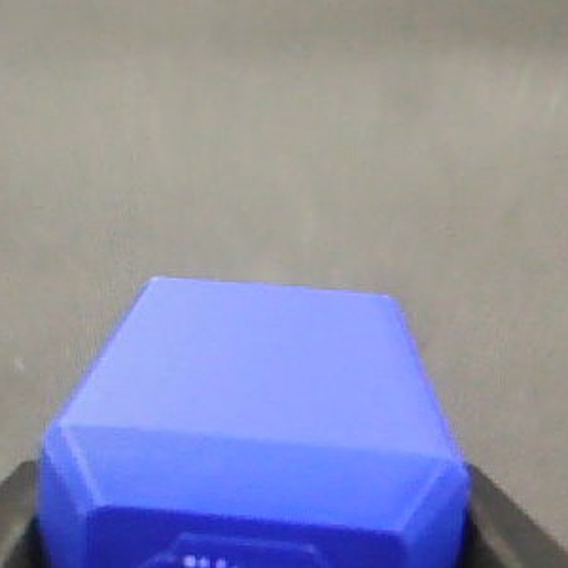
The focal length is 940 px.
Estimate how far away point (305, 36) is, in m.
0.587
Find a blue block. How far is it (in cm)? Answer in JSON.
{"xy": [254, 502], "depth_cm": 9.1}
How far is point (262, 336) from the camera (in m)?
0.139
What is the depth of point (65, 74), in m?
0.567
